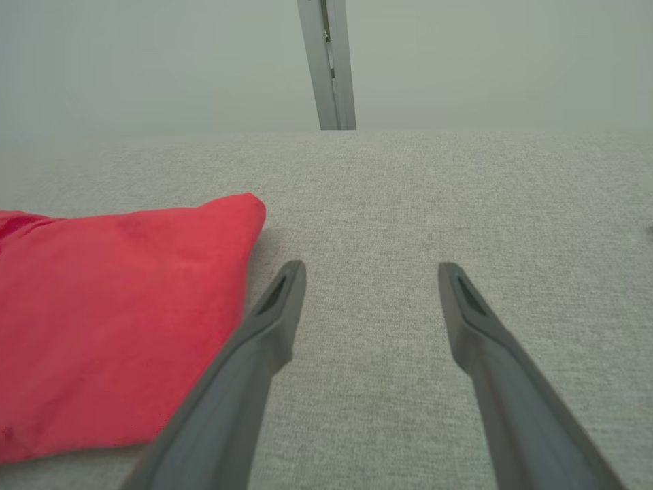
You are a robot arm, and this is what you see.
The spot at pixel [472, 230] appears at a camera distance of 0.21 m.
Seen from the camera, the spot at pixel [627, 62] lies at a depth of 0.47 m.
The estimated distance from the spot at pixel [161, 93] to the spot at pixel [545, 198] is 0.74 m.
The camera is separated from the spot at pixel [59, 67] by 0.71 m.
The photo places the spot at pixel [316, 448] at a depth of 0.14 m.
Of the spot at pixel [545, 198] and the spot at pixel [161, 93], the camera is farther from the spot at pixel [161, 93].
